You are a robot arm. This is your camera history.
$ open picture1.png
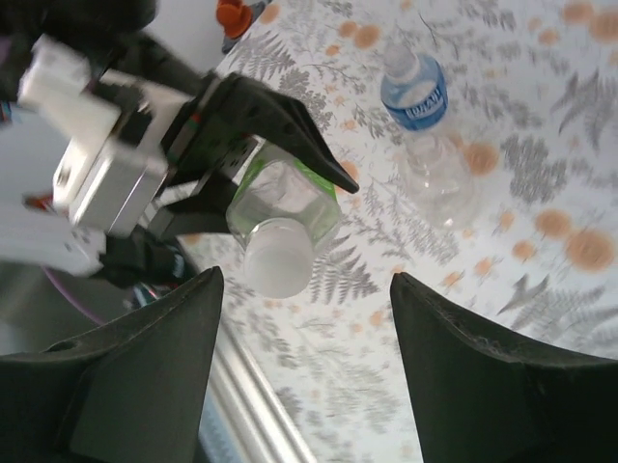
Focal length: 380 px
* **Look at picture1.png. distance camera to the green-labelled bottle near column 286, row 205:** 20.8 cm
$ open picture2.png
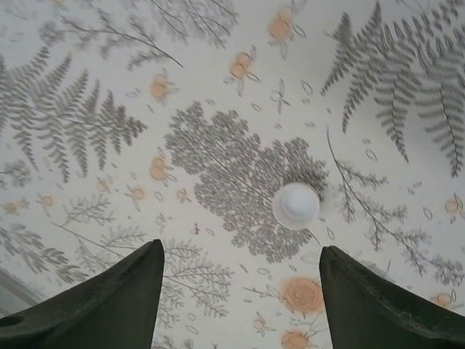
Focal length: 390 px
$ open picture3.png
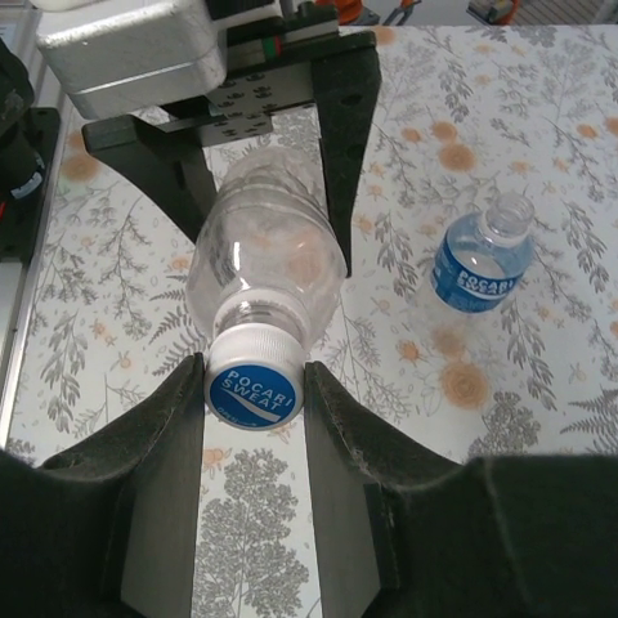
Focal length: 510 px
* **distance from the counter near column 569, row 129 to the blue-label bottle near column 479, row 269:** 35.5 cm
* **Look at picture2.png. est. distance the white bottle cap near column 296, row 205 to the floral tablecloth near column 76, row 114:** 18.5 cm
